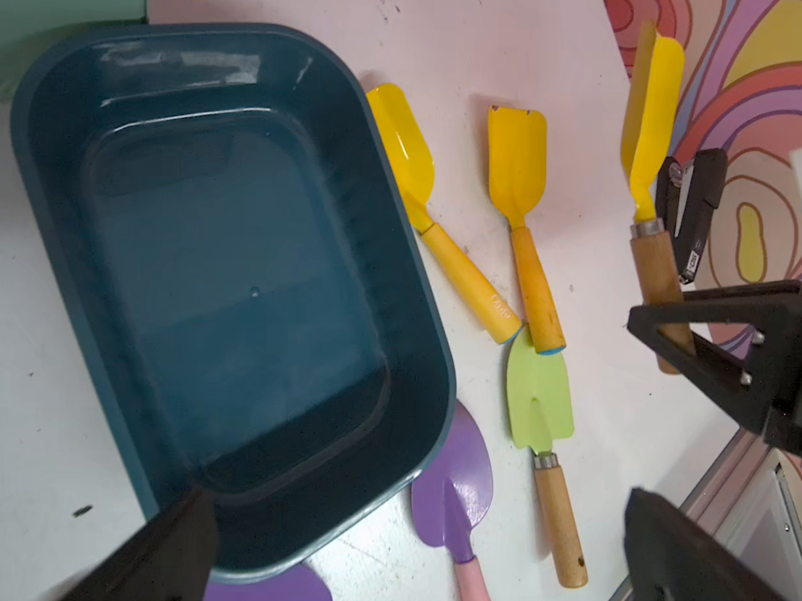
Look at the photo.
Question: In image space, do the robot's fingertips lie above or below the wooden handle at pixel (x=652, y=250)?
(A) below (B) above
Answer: A

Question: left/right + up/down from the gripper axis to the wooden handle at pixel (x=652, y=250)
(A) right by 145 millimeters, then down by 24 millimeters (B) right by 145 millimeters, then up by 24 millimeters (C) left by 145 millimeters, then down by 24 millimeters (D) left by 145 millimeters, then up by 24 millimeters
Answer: A

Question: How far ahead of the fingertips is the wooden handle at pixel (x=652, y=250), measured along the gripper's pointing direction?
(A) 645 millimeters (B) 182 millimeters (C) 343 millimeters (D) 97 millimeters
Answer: B

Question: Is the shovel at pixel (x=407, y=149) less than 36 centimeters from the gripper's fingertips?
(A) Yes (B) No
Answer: A

